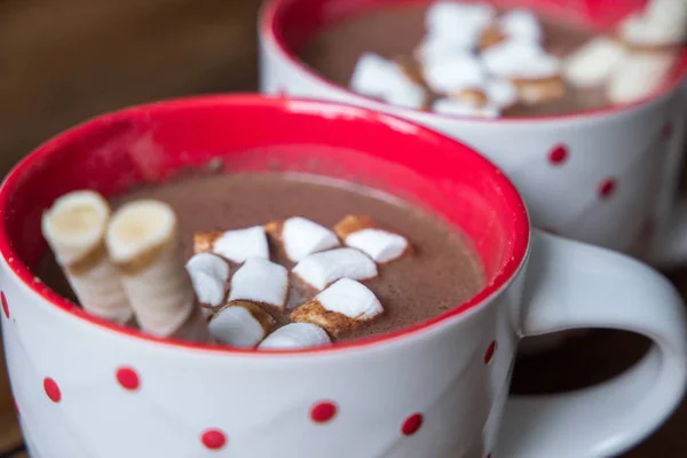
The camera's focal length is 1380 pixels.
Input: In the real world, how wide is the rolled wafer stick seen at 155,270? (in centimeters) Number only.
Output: 1.1
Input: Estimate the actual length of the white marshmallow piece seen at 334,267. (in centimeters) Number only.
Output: 1.8
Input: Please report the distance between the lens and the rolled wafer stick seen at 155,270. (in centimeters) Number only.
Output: 24.0
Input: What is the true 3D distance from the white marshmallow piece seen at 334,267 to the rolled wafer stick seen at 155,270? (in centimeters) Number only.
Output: 7.0
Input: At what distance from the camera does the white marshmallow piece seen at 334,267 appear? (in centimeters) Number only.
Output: 30.2
